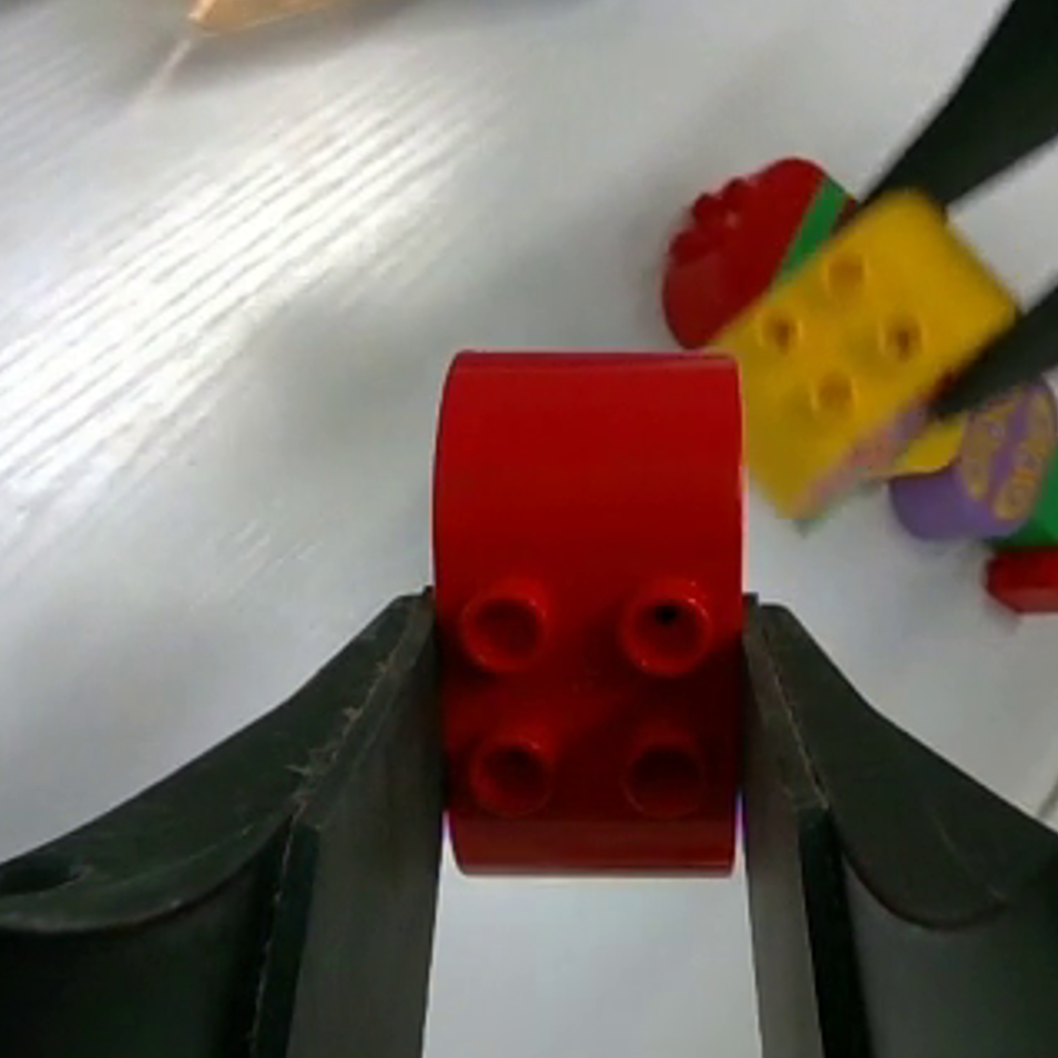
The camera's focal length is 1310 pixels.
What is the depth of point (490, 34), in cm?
37.9
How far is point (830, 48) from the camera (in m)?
0.450
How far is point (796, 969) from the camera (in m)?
0.088
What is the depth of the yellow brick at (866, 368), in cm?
25.7
